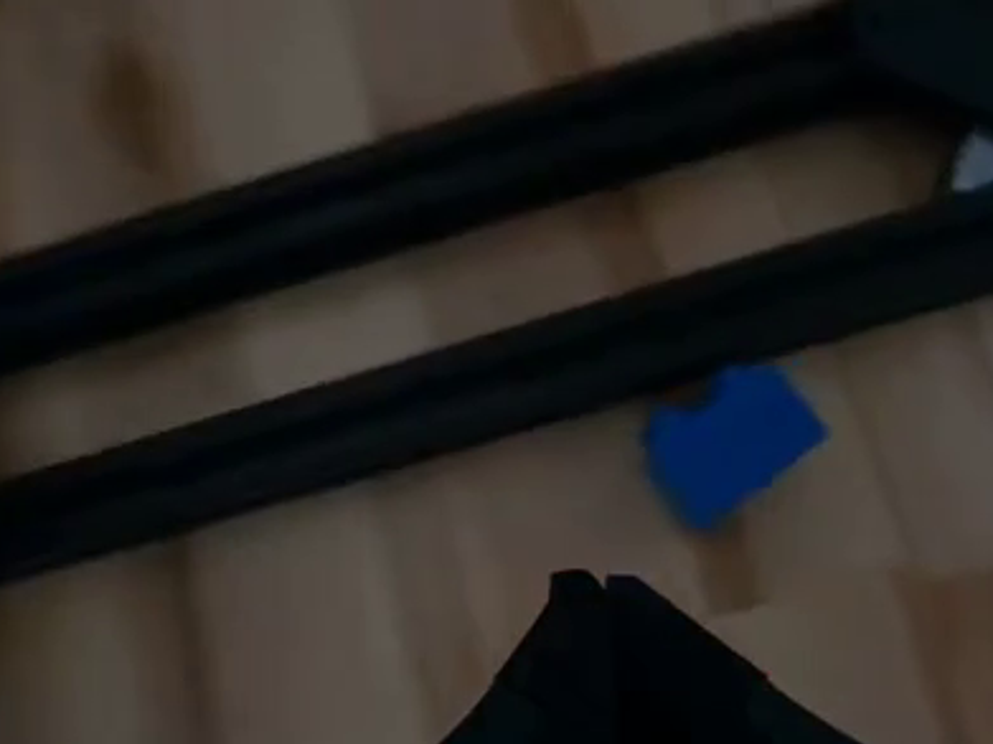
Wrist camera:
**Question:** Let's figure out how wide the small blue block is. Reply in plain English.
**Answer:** Approximately 0.8 inches.

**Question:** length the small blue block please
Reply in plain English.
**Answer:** 1.4 inches.

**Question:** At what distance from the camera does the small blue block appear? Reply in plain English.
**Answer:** It's about 7.0 inches away.

